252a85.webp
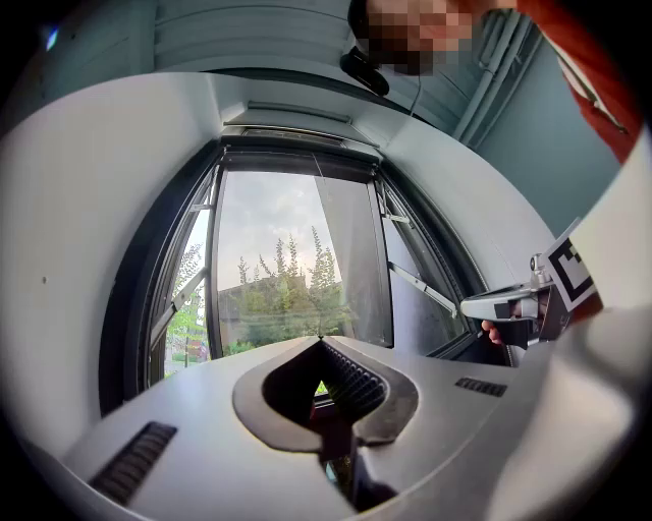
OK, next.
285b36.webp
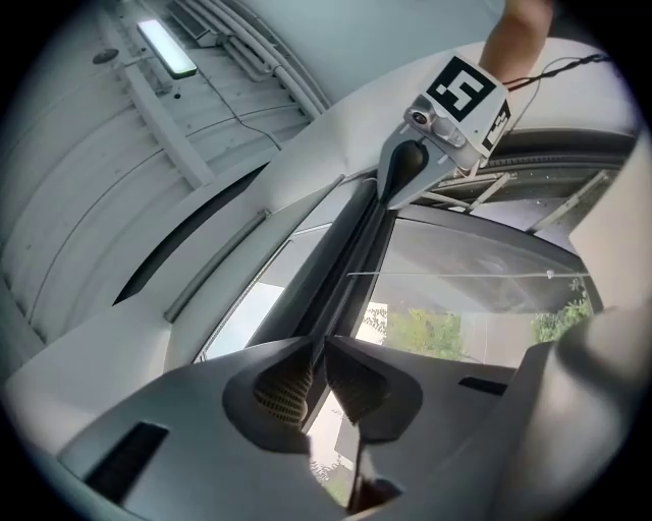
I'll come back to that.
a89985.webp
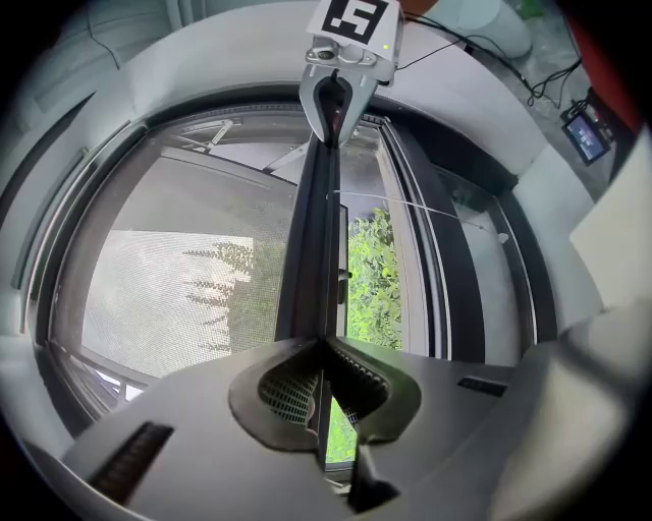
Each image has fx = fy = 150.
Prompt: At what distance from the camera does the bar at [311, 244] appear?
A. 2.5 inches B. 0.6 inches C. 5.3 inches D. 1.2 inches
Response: C.

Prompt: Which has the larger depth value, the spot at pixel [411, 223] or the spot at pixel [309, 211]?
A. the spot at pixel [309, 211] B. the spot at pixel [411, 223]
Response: B.

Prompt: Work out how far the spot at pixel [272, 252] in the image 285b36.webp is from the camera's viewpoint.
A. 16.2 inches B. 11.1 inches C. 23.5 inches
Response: B.

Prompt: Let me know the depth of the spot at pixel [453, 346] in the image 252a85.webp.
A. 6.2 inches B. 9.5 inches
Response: B.

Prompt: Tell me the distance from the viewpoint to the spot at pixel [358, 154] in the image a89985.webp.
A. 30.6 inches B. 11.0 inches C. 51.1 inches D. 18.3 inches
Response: D.

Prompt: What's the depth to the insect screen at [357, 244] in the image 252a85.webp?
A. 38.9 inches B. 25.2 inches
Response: B.

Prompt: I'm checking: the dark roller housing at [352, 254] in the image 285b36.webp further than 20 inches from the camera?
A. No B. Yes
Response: A.

